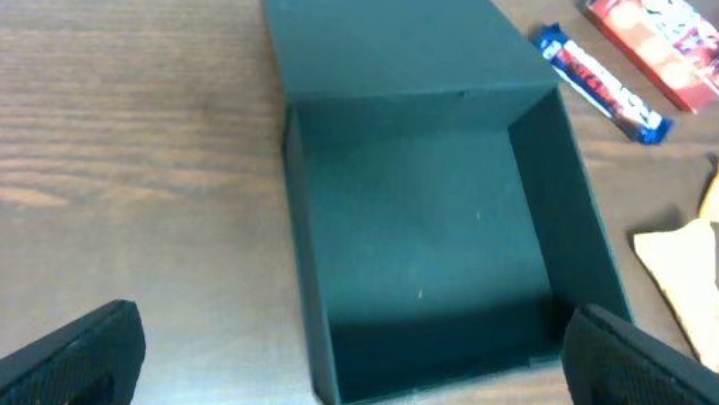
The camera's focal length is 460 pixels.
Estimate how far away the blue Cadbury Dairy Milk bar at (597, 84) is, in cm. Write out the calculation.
Real span ~ 14.6 cm
Edges: (539, 34), (663, 140)
Apparent span = sqrt((663 - 539)**2 + (140 - 34)**2) = 163 px
Distance from the camera = focal length * real span / apparent span = 460 * 14.6 / 163 = 41.2 cm
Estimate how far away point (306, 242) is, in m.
0.285
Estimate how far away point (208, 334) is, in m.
0.310
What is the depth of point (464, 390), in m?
0.329
